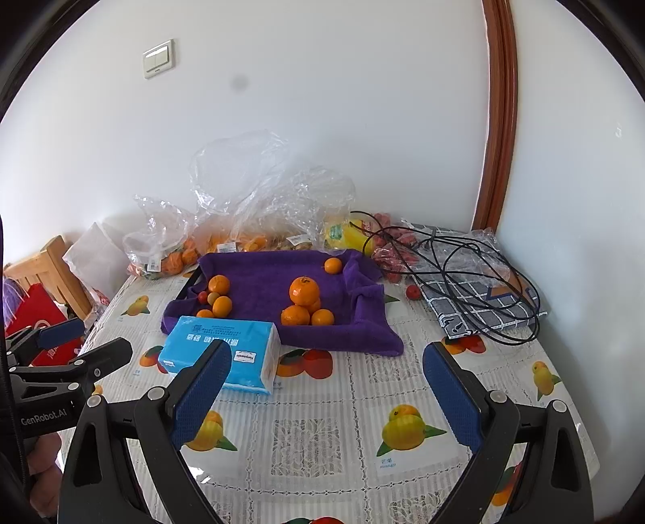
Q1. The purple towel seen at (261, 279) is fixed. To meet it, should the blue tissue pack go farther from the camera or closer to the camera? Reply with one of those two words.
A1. Farther

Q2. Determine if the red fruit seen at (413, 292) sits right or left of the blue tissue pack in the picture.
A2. Right

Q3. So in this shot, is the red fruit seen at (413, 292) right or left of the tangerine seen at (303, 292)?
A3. Right

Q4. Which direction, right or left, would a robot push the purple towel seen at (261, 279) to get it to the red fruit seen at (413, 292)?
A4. Right

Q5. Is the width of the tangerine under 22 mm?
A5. No

